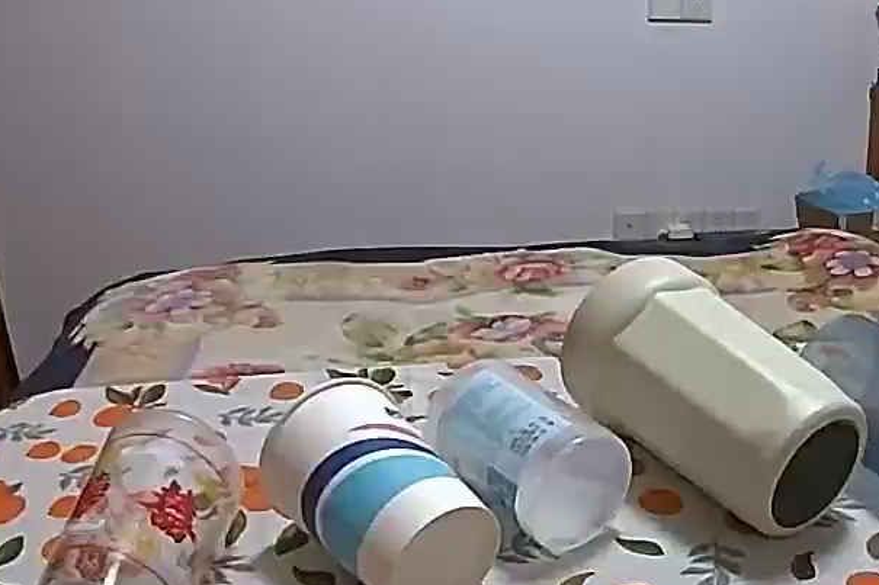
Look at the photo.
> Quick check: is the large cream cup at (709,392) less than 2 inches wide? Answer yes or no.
No.
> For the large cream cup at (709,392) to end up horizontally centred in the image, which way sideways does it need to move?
left
